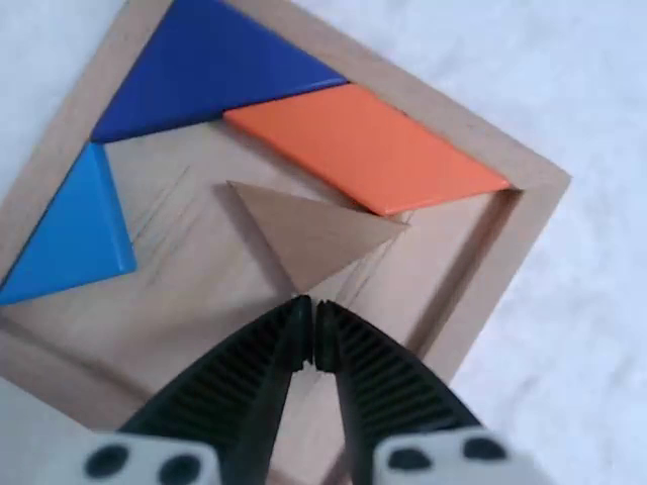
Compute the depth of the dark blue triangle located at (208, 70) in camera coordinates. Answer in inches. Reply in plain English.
From where the picture was taken, the dark blue triangle located at (208, 70) is about 4.5 inches away.
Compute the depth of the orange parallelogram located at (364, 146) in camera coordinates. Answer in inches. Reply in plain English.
From where the picture was taken, the orange parallelogram located at (364, 146) is about 4.5 inches away.
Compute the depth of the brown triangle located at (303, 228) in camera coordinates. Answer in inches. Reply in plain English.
From where the picture was taken, the brown triangle located at (303, 228) is about 4.5 inches away.
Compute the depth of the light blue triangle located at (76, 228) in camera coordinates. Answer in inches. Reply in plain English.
From where the picture was taken, the light blue triangle located at (76, 228) is about 4.4 inches away.
